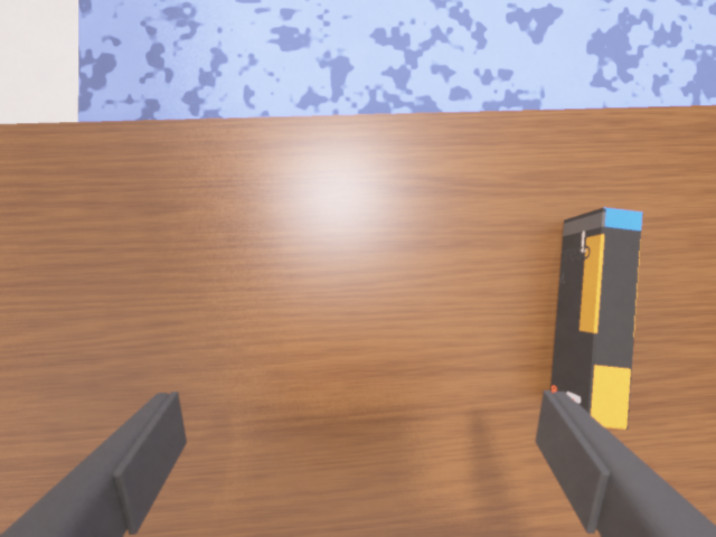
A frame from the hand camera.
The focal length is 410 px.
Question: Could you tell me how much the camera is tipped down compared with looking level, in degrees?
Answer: 86 deg

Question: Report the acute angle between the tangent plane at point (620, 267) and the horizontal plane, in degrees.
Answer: 0 deg

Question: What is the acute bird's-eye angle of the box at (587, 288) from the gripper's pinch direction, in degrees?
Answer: 83 deg

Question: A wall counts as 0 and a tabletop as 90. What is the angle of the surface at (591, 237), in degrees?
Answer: 0 deg

